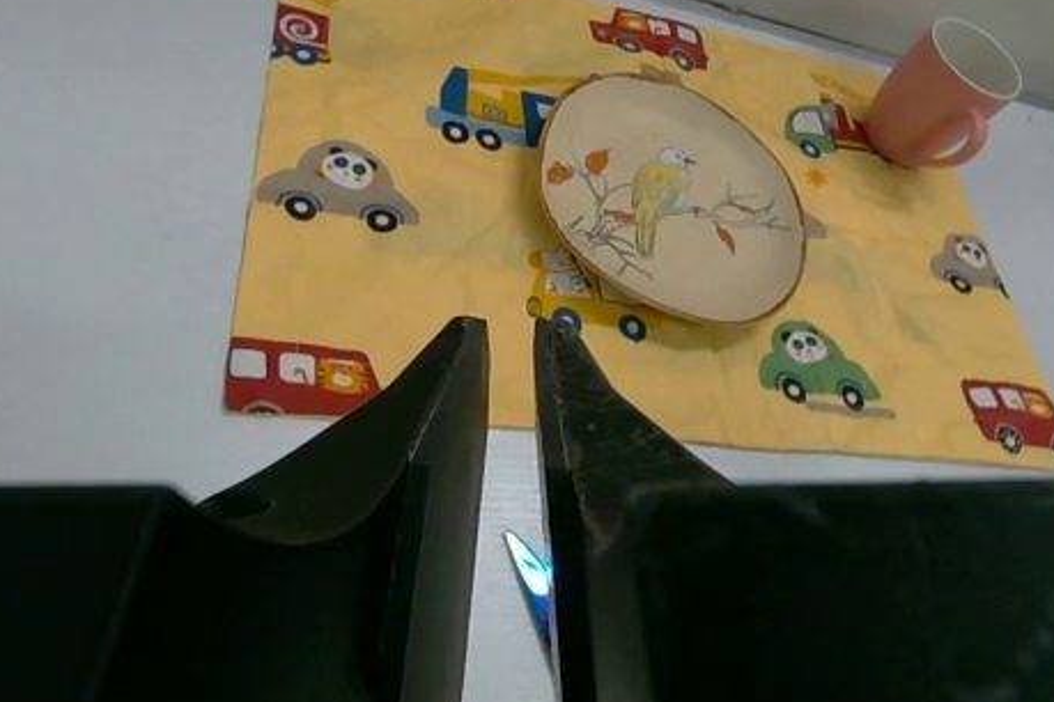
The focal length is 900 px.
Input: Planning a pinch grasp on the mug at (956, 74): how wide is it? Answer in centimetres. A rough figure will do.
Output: 9 cm
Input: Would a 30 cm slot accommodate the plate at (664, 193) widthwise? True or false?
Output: True
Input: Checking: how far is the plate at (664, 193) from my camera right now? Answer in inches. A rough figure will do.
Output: 24 in
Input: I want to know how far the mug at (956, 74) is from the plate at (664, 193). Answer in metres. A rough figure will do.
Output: 0.24 m
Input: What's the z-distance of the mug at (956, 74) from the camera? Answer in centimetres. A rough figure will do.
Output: 65 cm
